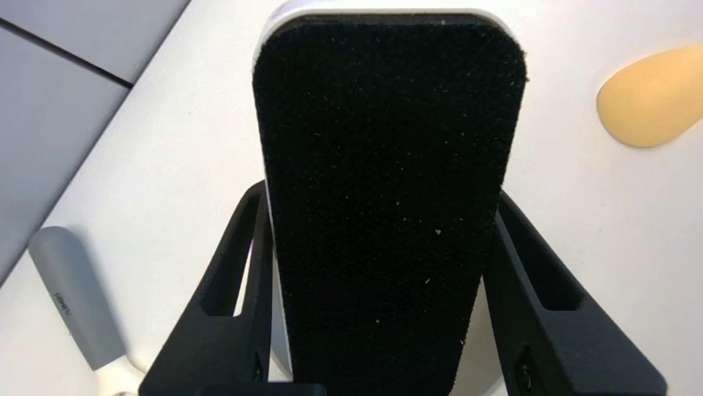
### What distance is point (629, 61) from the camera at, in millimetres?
220mm

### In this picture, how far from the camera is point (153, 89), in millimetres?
247mm

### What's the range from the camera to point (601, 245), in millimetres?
217mm

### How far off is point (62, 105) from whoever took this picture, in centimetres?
20.8cm

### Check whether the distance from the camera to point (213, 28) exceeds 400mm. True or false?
false

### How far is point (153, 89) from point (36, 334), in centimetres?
18.2cm

